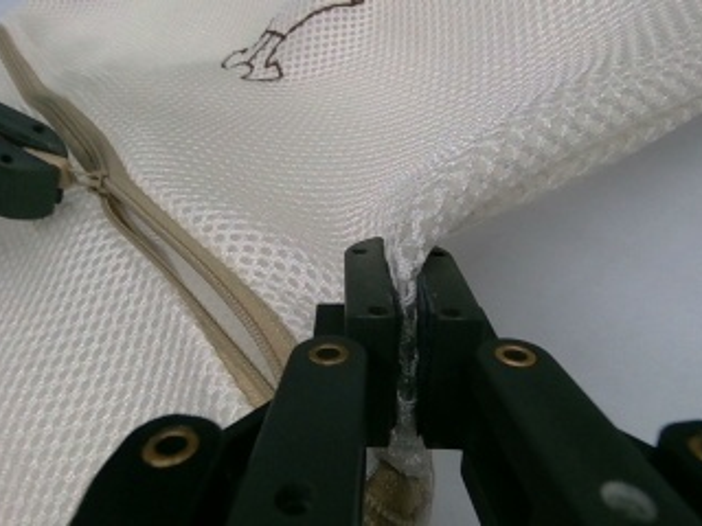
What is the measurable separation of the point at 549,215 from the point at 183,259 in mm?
119

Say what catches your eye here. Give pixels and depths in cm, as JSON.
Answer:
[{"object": "zipper", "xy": [163, 257], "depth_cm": 12.1}]

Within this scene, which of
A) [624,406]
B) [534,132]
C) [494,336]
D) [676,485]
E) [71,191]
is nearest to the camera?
[676,485]

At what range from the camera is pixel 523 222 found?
6.41 inches

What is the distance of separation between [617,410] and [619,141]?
0.070m

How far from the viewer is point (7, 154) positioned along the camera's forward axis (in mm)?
125

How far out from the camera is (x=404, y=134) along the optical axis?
179mm

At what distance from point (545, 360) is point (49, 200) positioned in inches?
5.29

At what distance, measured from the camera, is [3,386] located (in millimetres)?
119

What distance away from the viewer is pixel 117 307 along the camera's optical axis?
117 mm

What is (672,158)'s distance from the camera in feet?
0.547

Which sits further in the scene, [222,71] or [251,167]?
[222,71]

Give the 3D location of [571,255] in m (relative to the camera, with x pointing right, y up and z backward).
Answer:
(0.071, 0.002, -0.153)

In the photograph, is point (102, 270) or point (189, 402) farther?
point (102, 270)

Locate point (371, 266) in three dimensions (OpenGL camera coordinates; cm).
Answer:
(0.4, -0.1, -9.2)

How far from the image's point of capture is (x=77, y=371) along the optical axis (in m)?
0.112

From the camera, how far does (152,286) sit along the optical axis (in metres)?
0.117

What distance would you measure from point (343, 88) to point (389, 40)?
29mm
